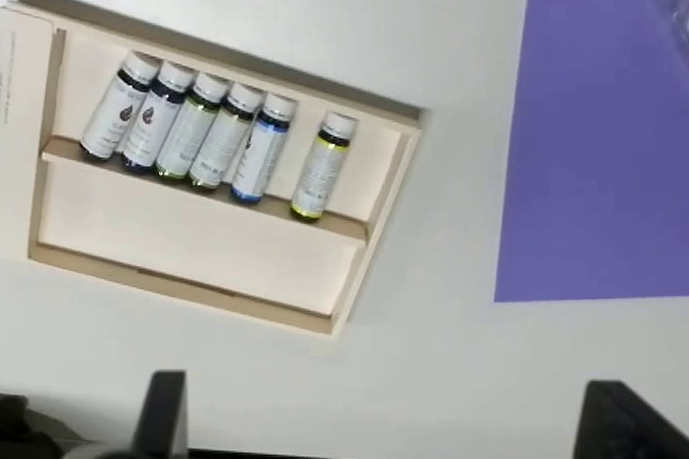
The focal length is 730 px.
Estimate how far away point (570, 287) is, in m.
0.587
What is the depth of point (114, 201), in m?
0.554
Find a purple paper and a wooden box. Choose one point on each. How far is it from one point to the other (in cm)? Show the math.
Purple paper: at (652, 212), depth ≈ 55.2 cm
Wooden box: at (101, 222), depth ≈ 56.3 cm
Gap in the image plane ≈ 41.6 cm
Depth gap = 56.3 − 55.2 = 1.1 cm
Total distance = √(gap in the image plane² + depth gap²) = √(41.6² + 1.1²) = 41.6 cm
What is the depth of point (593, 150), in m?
0.528
